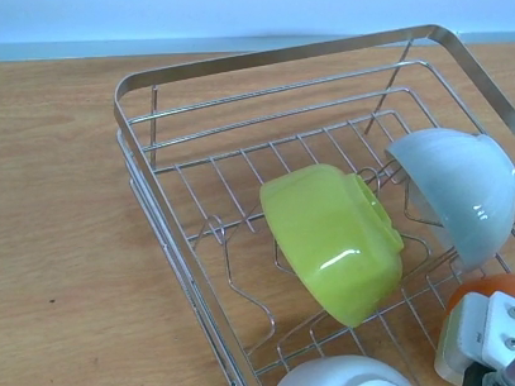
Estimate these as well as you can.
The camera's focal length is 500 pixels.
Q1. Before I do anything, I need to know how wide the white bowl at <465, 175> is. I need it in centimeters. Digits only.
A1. 7.6

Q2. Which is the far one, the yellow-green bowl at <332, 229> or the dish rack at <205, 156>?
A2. dish rack

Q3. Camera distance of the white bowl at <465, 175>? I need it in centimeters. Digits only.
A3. 33.6

